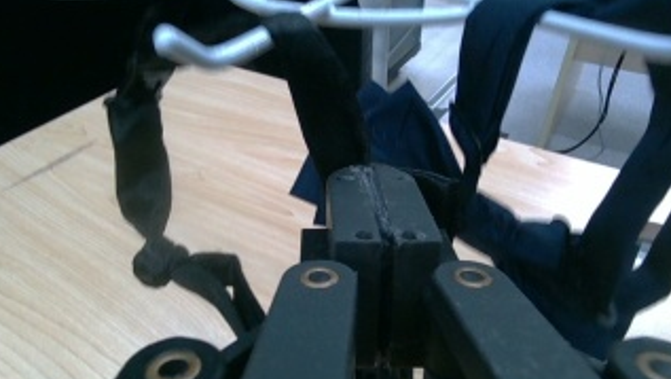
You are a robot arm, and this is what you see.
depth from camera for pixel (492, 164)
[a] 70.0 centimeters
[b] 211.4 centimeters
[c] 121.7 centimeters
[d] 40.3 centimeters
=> d
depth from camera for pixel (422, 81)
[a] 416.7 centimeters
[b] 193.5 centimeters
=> b
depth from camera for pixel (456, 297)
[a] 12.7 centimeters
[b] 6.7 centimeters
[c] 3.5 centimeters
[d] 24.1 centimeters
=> b
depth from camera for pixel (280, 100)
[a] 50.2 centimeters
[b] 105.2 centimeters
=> a
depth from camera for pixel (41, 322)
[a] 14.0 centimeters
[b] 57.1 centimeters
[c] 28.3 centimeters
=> c
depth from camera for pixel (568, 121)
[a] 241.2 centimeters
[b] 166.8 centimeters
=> b
